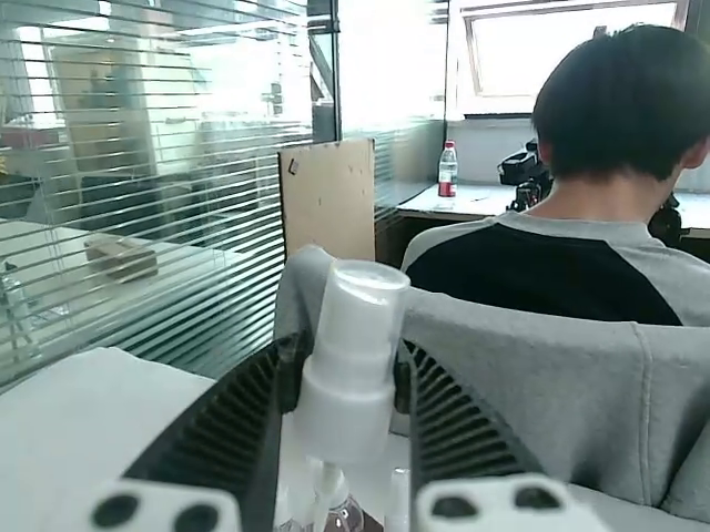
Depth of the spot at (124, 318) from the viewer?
About 95.8 cm.

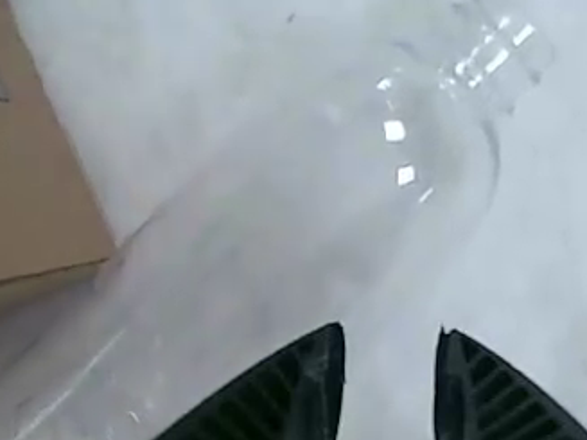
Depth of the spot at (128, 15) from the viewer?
About 19.7 cm.

